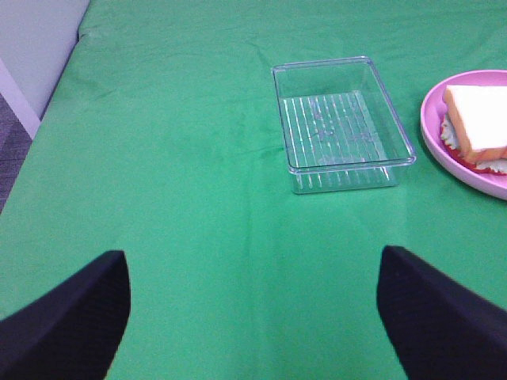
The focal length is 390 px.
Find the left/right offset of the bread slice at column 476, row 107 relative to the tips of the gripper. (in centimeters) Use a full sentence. Centering the tool tip on the bread slice at column 476, row 107 calls for a sideways translation of 25.9 cm to the right.
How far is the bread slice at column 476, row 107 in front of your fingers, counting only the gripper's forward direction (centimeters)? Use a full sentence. For the fingertips to be even with the bread slice at column 476, row 107, the arm must advance 33.9 cm.
